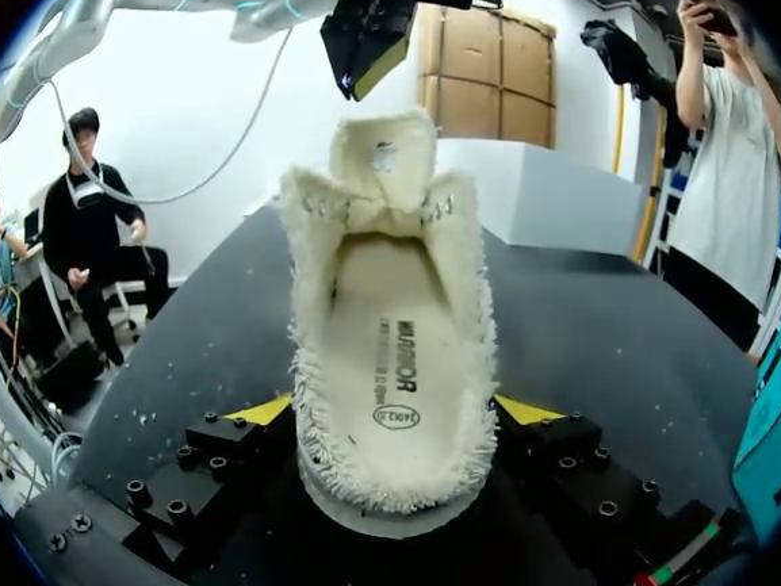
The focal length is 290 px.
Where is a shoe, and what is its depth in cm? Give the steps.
Location: (471, 330)
Opposite edges: (289, 332), (493, 319)
Size in the image = √((493 − 289)² + (332 − 319)²) = 204 px
Real size ≈ 7.4 cm
Depth = focal length × real size ÷ size in the image = 290 × 7.4 ÷ 204 = 10.5 cm
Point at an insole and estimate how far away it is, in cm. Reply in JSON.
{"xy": [398, 347], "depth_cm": 13.7}
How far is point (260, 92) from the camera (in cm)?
107.5
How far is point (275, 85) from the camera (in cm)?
107.3
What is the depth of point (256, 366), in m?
0.148
